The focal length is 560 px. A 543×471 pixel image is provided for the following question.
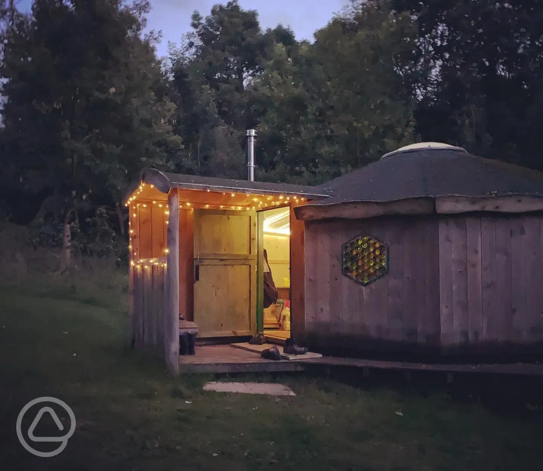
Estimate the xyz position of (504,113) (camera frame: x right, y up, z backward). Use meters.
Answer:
(5.76, 3.02, -13.79)

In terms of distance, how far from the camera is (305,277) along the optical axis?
272 inches

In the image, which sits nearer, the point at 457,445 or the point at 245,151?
the point at 457,445

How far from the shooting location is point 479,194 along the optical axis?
20.9ft

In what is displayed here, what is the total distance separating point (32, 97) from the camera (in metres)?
15.6

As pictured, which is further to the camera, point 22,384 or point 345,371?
point 345,371

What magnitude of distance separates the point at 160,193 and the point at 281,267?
162 inches

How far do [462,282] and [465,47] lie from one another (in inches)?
436

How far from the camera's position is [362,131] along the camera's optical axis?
16.4 m

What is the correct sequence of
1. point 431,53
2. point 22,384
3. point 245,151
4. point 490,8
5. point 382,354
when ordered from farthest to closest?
point 245,151 > point 431,53 > point 490,8 > point 382,354 > point 22,384

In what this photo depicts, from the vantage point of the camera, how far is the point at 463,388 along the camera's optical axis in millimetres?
5938

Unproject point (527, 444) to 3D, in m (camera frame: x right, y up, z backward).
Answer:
(2.10, -1.72, -4.58)

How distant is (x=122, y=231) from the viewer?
18078 mm

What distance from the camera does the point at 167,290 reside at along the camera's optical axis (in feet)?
19.7

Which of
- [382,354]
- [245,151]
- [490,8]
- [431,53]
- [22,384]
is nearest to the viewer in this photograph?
[22,384]

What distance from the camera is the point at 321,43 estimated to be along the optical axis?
1833cm

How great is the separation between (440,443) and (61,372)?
3.90 meters

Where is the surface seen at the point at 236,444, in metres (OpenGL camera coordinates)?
(-0.26, -1.56, -4.17)

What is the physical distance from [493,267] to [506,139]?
9.23 metres

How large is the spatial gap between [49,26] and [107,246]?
634 cm

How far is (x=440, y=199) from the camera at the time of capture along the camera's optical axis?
5863 millimetres

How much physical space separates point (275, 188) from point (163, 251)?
2.11m

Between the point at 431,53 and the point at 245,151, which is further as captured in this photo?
the point at 245,151
